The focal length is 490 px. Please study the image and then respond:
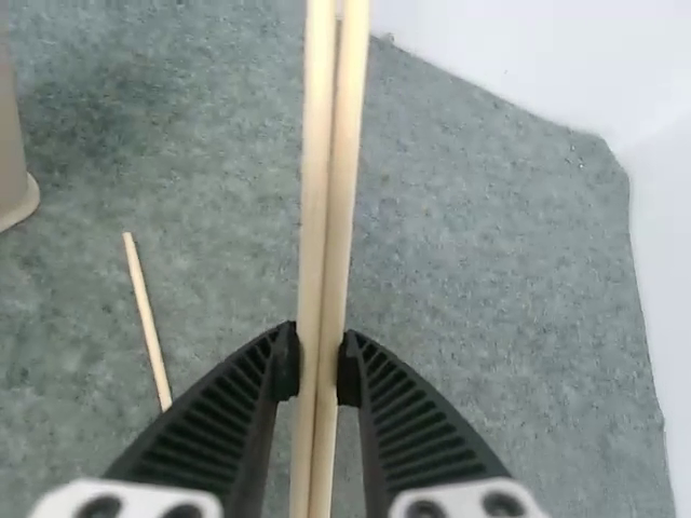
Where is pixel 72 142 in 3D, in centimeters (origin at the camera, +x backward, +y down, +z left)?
(-30.4, -7.2, 16.4)

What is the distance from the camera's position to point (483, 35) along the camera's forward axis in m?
0.44

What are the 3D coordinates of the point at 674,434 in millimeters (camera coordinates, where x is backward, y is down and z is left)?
(-426, 152, -293)

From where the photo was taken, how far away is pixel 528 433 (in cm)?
36.9

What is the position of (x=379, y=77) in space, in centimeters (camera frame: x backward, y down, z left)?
(-42.5, -15.8, -3.6)

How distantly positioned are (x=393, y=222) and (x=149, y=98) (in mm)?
195

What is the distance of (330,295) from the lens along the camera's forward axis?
0.13 meters

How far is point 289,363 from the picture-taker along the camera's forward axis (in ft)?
0.40

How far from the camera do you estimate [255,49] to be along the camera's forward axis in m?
0.38

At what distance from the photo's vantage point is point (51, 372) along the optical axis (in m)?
0.26

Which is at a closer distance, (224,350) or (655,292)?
(224,350)

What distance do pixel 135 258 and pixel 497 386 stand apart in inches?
10.63

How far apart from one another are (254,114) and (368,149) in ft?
0.31

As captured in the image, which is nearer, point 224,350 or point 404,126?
point 224,350

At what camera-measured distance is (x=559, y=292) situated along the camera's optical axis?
0.43m

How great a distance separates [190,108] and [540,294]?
31.5 cm

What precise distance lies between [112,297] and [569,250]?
38.3 centimetres

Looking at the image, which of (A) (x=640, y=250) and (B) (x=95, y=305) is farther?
(A) (x=640, y=250)

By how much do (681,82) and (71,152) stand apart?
20.11 inches

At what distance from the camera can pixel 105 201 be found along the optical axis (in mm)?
298

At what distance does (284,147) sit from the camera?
362mm
